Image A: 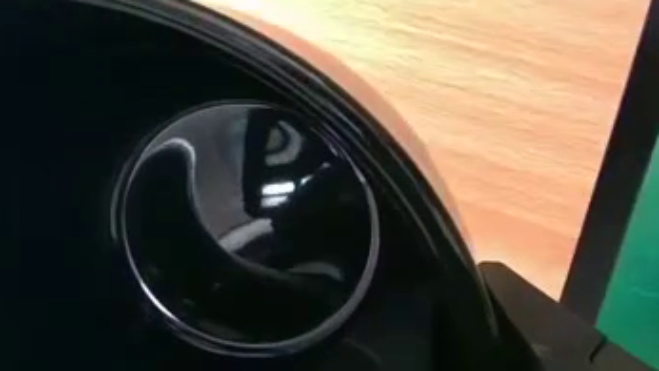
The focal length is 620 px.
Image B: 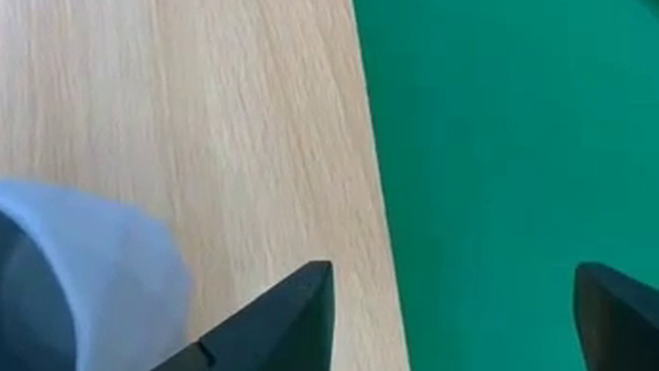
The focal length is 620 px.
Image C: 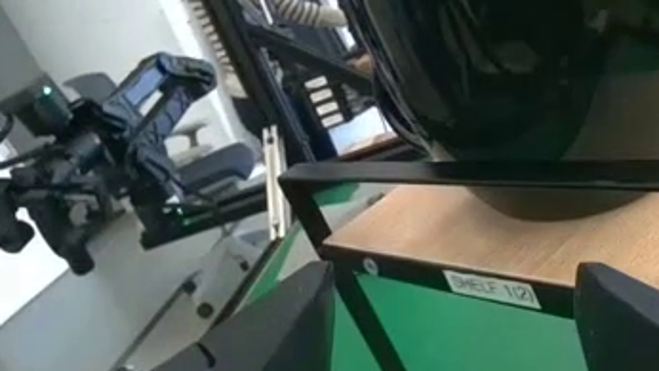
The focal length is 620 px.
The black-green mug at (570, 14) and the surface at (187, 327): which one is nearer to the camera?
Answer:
the black-green mug at (570, 14)
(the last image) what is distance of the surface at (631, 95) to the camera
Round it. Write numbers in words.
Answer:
sixteen centimetres
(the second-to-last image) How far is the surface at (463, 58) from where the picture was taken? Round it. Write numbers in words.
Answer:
thirty-eight centimetres
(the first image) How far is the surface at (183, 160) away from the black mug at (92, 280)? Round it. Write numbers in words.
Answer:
four centimetres
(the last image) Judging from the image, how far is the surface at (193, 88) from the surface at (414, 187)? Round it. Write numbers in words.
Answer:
seventy-two centimetres
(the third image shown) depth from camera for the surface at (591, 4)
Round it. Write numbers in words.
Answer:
fourteen centimetres
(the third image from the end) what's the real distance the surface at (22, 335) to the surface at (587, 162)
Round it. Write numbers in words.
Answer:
sixteen centimetres
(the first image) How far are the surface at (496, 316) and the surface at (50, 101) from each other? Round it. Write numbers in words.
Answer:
ten centimetres
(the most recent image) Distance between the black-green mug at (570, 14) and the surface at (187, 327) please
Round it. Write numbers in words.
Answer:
three hundred three centimetres
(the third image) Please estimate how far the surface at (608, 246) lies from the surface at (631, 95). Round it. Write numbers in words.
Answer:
four centimetres
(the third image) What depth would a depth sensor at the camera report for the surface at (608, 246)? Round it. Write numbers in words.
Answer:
sixteen centimetres
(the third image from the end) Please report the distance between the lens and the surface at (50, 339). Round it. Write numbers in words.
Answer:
fifteen centimetres
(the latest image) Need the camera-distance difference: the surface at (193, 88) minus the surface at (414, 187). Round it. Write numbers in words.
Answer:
sixty-seven centimetres
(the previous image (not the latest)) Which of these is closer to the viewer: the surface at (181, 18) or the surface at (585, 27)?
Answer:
the surface at (181, 18)
